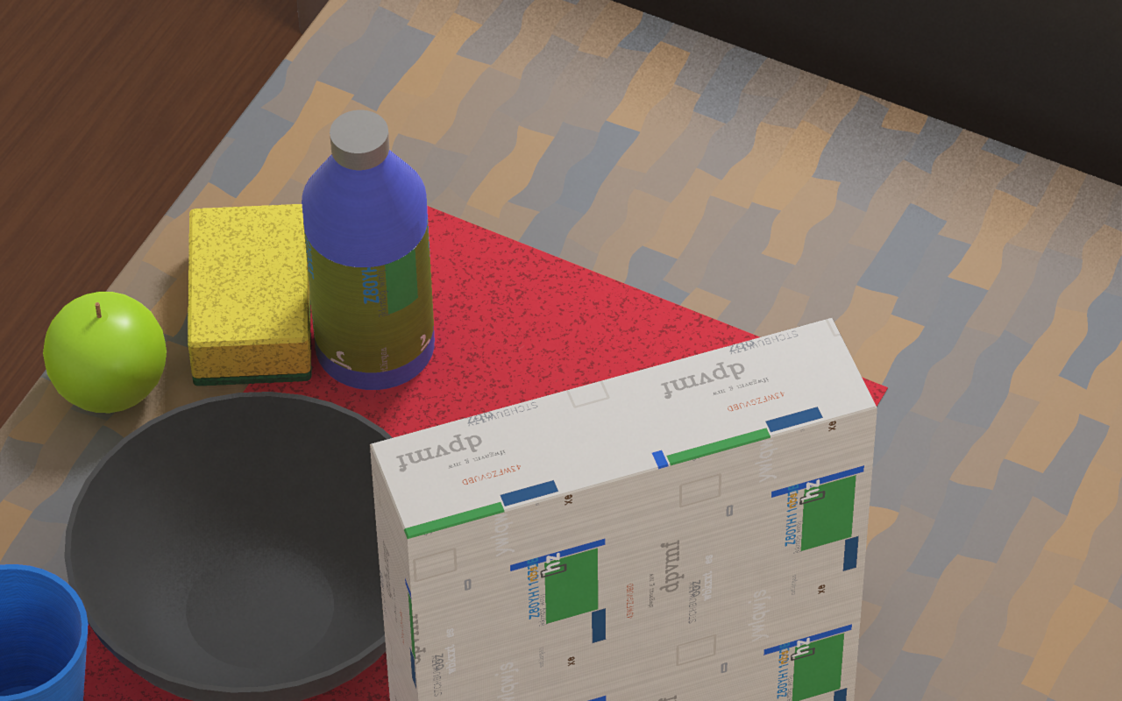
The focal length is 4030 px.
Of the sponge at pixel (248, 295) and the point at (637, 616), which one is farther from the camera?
the sponge at pixel (248, 295)
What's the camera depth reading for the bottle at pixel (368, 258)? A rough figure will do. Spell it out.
two hundred nine centimetres
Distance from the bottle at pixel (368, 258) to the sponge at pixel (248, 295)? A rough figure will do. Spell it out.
eleven centimetres
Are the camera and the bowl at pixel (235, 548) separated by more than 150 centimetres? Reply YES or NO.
YES
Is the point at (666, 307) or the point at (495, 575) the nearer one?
the point at (495, 575)
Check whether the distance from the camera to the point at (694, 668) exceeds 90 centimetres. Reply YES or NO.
YES
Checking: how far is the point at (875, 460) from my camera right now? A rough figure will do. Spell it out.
two hundred fourteen centimetres
